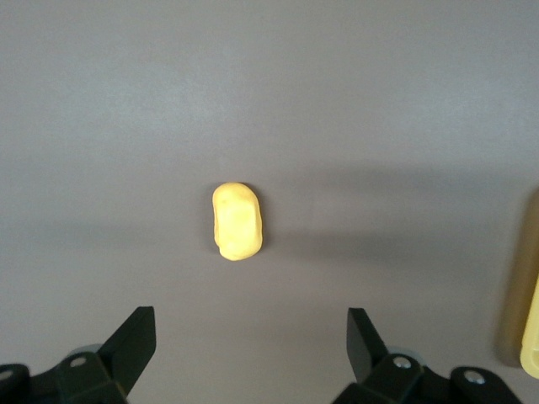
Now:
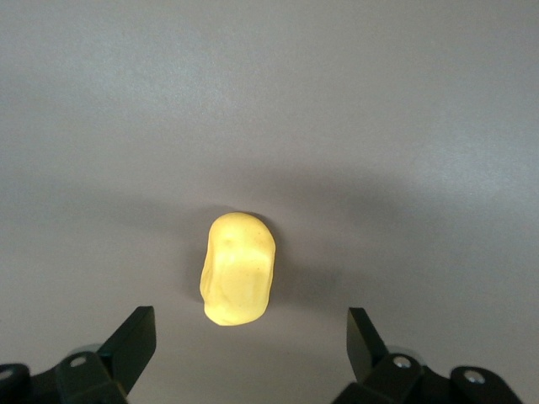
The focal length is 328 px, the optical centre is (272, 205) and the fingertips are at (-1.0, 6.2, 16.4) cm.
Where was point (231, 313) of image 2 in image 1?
[236, 248]
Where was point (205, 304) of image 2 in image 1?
[219, 247]
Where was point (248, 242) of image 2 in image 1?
[236, 198]
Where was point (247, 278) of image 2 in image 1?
[241, 221]
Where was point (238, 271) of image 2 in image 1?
[234, 218]
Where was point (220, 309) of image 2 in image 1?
[229, 247]
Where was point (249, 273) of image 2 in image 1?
[242, 218]
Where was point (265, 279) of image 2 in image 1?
[254, 220]
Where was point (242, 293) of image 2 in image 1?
[240, 232]
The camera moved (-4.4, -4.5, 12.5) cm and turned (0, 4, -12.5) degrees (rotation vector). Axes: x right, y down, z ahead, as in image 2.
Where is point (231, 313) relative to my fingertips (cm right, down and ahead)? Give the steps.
Same point in image 1: (236, 248)
Lens distortion: small
Corrected for the turn = (236, 248) rotated by (0, -4, 12.5) degrees = (204, 237)
Parallax in y = 237 - 313 = -76 px
Pixels from centre = 237 - 205 = 32 px
Depth = (focal length * move down - pixels from centre * move ahead) / parallax = (328 * (-4.5) - 32 * 12.5) / (-76) = (-1476 - 400) / (-76) = -1876 / (-76) = 24.7 cm
Right of the camera = (x - centre x) * depth / focal length = (231 - 272) * 24.7 / 328 = -3.1 cm
Down from the camera = (y - centre y) * depth / focal length = (313 - 205) * 24.7 / 328 = 8.1 cm
From the fingertips = (right, down, depth) - fingertips = (-3.1, 8.1, 24.7) - (-1.0, 6.2, 16.4) = (-2.1, 1.9, 8.3) cm
Would the fingertips close on that exact spot? no
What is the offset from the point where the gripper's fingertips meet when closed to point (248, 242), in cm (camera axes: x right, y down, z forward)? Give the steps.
Same point in image 1: (236, 198)
Lens distortion: small
Corrected for the turn = (236, 198) rotated by (0, -4, 12.5) degrees = (215, 188)
Parallax in y = 188 - 242 = -54 px
Pixels from centre = 188 - 205 = -17 px
Depth = (focal length * move down - pixels from centre * move ahead) / parallax = (328 * (-4.5) - (-17) * 12.5) / (-54) = (-1476 - (-212.5)) / (-54) = -1263.5 / (-54) = 23.4 cm
Right of the camera = (x - centre x) * depth / focal length = (248 - 272) * 23.4 / 328 = -1.7 cm
Down from the camera = (y - centre y) * depth / focal length = (242 - 205) * 23.4 / 328 = 2.6 cm
From the fingertips = (right, down, depth) - fingertips = (-1.7, 2.6, 23.4) - (-1.0, 6.2, 16.4) = (-0.7, -3.6, 7.0) cm
Would the fingertips close on that exact spot? no
